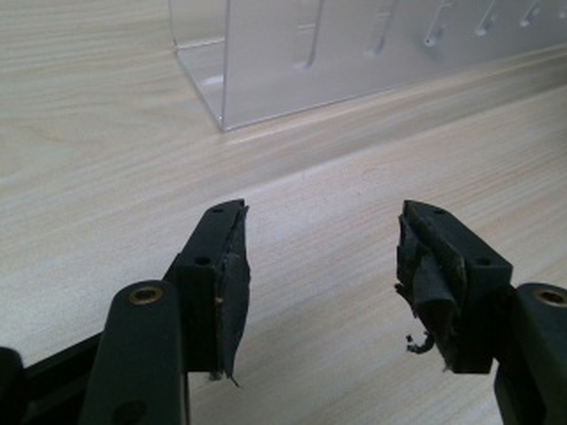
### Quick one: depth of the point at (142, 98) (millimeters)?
183

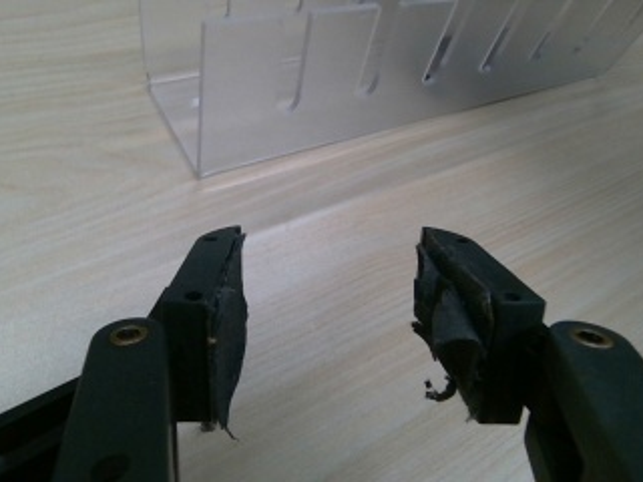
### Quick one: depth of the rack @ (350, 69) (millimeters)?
171

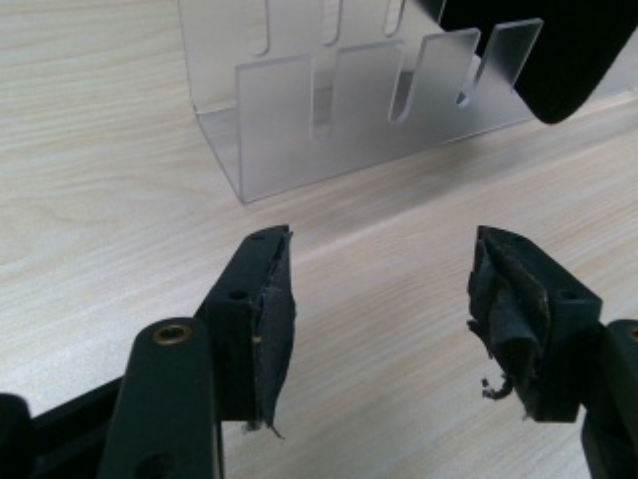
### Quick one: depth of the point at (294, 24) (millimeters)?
206

